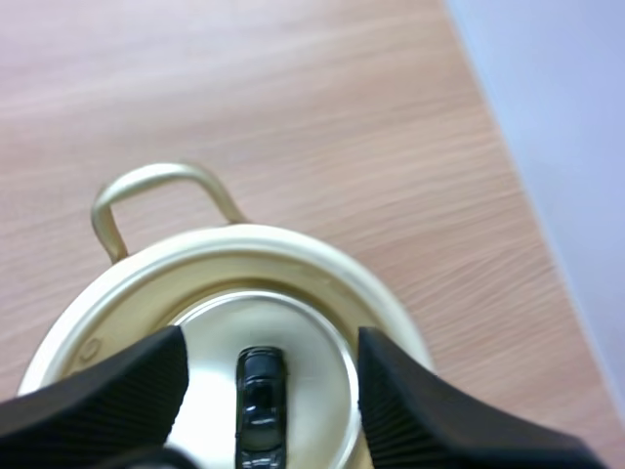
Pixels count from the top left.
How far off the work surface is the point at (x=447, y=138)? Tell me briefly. It's 0 mm up.
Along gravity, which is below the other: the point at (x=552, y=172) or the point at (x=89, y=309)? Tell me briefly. It's the point at (x=552, y=172).
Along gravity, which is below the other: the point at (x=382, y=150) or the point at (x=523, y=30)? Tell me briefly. It's the point at (x=382, y=150).
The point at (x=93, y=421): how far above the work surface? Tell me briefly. It's 143 mm up.
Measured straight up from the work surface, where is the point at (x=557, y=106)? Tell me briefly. It's 51 mm up.
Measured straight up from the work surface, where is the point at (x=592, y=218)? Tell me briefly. It's 40 mm up.
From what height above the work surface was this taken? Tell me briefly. The camera is at 229 mm.
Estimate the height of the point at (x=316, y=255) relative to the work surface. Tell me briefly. Its height is 69 mm.
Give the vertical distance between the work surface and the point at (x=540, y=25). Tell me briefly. It's 63 mm up.
